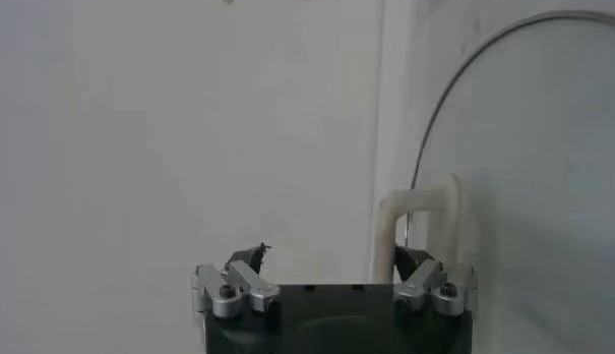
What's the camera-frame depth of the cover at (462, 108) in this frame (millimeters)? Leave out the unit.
265
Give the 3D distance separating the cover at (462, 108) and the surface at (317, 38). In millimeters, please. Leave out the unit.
346
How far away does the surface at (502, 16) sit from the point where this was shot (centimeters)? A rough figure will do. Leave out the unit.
22
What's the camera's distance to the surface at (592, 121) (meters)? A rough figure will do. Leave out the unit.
0.15
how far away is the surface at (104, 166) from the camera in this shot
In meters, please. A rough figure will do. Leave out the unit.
0.50
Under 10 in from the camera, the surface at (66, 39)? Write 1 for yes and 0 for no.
0
